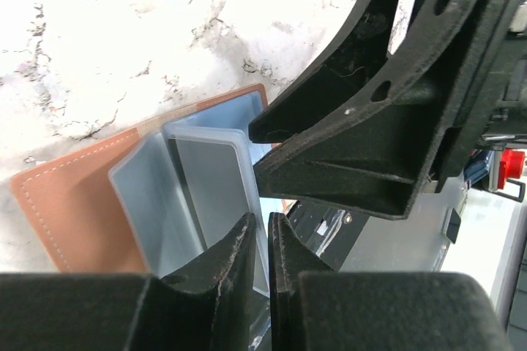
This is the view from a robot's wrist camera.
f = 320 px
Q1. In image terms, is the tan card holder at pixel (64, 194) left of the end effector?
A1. yes

